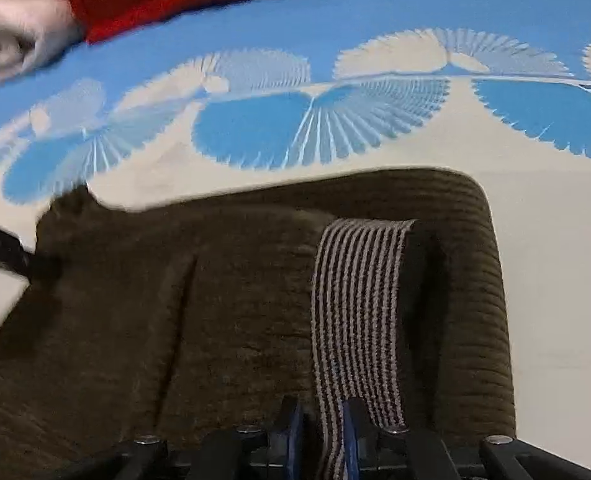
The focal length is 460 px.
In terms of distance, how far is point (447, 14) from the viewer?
24.47 inches

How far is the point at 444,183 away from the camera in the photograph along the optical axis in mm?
239

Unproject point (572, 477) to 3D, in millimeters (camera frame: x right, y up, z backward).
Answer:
(51, -42, -66)

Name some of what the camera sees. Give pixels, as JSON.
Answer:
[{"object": "pants", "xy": [237, 318]}, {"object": "striped elastic band", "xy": [360, 307]}]

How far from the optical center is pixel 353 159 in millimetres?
393

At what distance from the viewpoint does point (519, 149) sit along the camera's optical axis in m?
0.362

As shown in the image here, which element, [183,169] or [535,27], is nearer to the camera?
[183,169]

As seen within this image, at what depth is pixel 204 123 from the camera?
1.639ft

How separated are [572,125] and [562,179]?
9.3cm

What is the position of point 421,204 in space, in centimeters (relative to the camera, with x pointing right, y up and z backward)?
(6.4, 1.9, -23.3)

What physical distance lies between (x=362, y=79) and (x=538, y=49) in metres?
0.241

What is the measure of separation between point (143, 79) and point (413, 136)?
1.489 feet

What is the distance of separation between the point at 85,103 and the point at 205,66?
203mm

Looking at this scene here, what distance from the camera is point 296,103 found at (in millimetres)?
487

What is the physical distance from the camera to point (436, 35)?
22.13 inches

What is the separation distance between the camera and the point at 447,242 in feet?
0.705

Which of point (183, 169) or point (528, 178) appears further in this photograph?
point (183, 169)

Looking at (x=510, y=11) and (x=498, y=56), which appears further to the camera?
(x=510, y=11)
